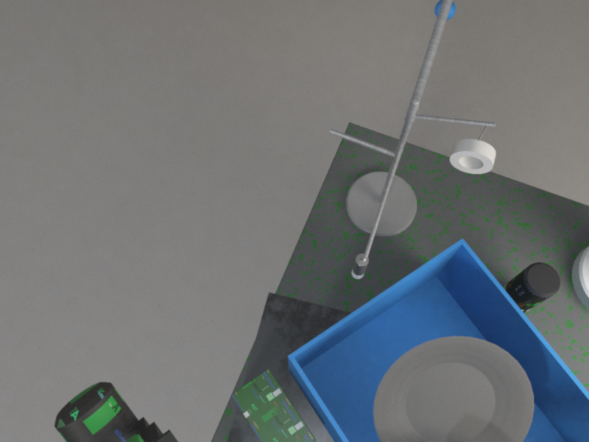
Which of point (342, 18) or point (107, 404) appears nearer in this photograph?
point (107, 404)

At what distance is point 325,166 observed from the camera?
6.128 feet

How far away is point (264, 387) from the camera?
0.857 meters

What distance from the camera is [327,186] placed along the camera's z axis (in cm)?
105.5

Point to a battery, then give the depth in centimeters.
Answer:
(359, 267), 80.3 centimeters

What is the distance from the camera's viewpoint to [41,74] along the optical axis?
2.003 metres

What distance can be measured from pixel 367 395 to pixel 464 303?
0.707ft

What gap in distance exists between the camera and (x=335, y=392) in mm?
921

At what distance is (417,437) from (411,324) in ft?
0.706

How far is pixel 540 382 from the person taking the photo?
85.4 centimetres

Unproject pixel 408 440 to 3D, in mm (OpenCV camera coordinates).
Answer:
(153, 293, 780)

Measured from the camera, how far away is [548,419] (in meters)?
0.903

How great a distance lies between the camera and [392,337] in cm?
95.2

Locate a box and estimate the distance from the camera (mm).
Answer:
(271,411), 845 mm

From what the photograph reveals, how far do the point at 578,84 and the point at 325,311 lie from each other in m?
1.487

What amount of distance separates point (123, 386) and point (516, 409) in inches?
46.11

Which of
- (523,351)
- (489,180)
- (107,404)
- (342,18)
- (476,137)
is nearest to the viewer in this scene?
(107,404)

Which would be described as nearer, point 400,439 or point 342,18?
point 400,439

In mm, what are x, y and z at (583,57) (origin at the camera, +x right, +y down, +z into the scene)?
(998, -566, 2016)
